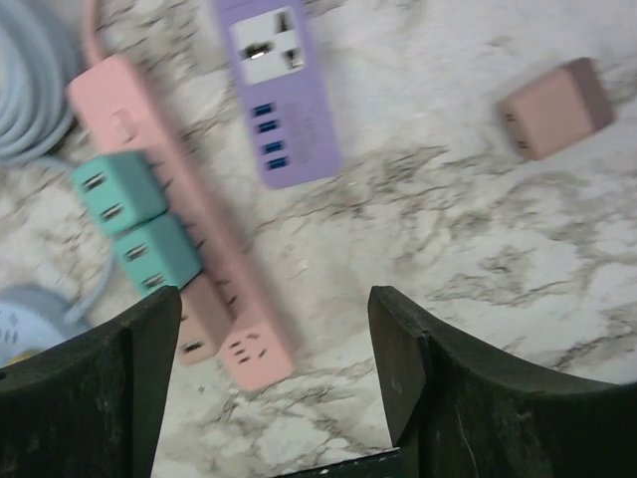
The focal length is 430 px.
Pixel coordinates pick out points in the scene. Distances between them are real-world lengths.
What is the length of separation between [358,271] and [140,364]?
20.6 centimetres

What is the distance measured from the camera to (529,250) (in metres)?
0.29

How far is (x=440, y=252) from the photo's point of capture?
0.957ft

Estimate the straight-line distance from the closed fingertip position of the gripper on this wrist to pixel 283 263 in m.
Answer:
0.15

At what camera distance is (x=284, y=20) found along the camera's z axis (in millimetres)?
233

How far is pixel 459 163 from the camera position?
27.7cm

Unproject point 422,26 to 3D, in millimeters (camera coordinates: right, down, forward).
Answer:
(61, -126, 258)

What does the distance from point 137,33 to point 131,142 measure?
7.3cm

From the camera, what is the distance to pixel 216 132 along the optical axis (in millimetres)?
279

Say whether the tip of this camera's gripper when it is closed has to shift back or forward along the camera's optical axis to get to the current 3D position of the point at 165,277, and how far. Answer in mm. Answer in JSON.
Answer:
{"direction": "forward", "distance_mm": 79}

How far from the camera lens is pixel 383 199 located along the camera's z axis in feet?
0.94

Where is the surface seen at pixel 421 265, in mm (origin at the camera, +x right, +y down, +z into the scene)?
(69, 18, 295)

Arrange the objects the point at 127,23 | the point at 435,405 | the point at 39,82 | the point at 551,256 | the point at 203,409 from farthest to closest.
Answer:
the point at 203,409, the point at 551,256, the point at 127,23, the point at 39,82, the point at 435,405

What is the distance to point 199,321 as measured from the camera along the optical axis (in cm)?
23.4

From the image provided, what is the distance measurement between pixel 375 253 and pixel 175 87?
17.0 cm

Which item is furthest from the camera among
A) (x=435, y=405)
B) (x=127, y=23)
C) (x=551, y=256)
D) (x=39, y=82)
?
(x=551, y=256)

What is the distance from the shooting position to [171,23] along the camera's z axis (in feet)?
0.87

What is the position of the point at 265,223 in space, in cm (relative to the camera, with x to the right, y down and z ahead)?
(-3.7, -1.0, 29.3)

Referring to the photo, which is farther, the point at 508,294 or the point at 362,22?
the point at 508,294

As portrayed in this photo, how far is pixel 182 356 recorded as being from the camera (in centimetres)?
23.9

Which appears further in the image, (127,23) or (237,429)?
(237,429)

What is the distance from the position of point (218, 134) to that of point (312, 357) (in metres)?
0.17

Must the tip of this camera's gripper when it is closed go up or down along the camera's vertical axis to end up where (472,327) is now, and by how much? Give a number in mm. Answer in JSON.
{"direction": "down", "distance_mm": 42}

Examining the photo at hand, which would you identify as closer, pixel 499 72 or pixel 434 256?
pixel 499 72

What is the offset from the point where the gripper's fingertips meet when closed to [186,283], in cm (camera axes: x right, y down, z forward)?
(-5.9, 0.5, 8.8)

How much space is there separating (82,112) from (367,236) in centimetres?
19.5

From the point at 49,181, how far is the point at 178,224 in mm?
117
